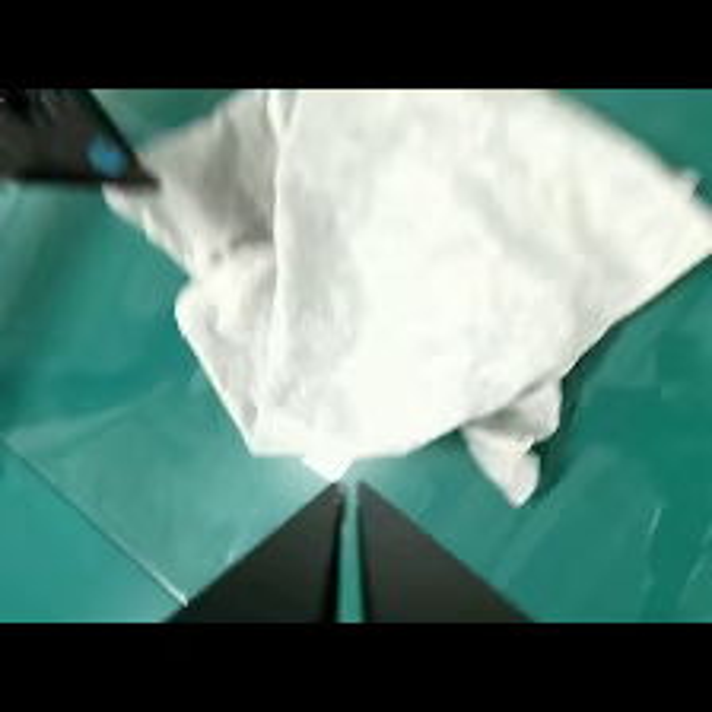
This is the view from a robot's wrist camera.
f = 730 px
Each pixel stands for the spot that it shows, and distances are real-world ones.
pixel [522, 119] distance from pixel [112, 551] = 405 mm
pixel [27, 344] distance from pixel [510, 125] = 391 mm
pixel [430, 573] distance from pixel [472, 157] = 337 mm
pixel [116, 398] distance from lens = 540 mm
distance camera to pixel [522, 119] = 394 mm
pixel [510, 125] depth value = 397 mm
depth to pixel [112, 551] = 548 mm
